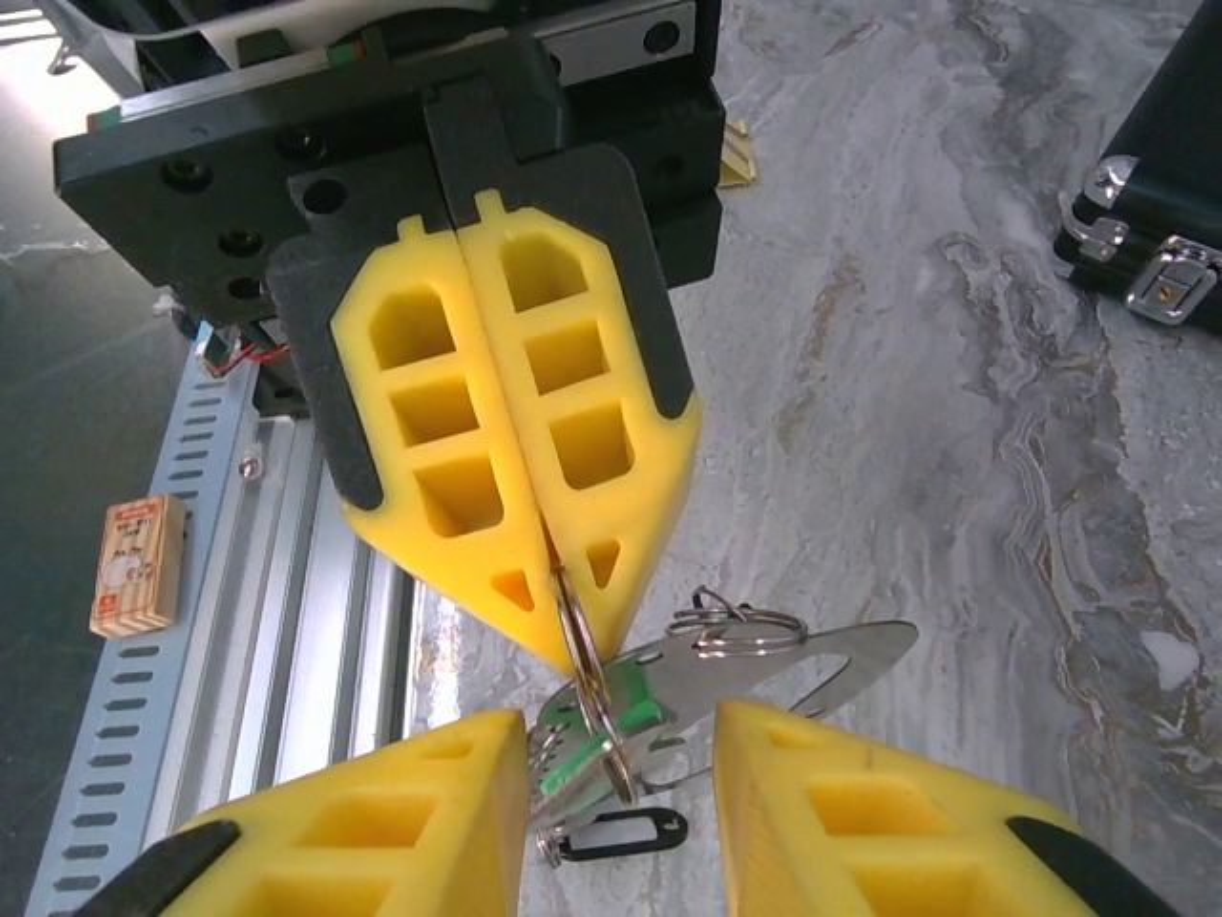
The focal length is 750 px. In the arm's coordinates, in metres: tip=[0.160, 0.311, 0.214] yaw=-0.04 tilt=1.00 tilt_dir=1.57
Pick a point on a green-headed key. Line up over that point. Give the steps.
Green-headed key: at (623, 723)
Going straight down, the gripper lands at: (629, 763)
Gap right in the picture ≈ -0.001 m
Gap up in the picture ≈ 0.006 m
Picture right, in the arm's axes = (cos(yaw), sin(yaw)) = (cos(-0.04), sin(-0.04)) = (0.999, -0.040)
Picture up, in the arm's axes = (-sin(yaw), cos(yaw)) = (0.040, 0.999)
Move = gap right * picture right + gap up * picture up = -0.001 * (0.999, -0.040) + 0.006 * (0.040, 0.999) = (-0.001, 0.006) m
New position = tip + move = (0.160, 0.311) + (-0.001, 0.006) = (0.159, 0.317) m
Distance to move = sqrt((-0.001)^2 + 0.006^2) = 0.006 m
Lined up already (within 0.02 m)? 0.006 < 0.02, so yes
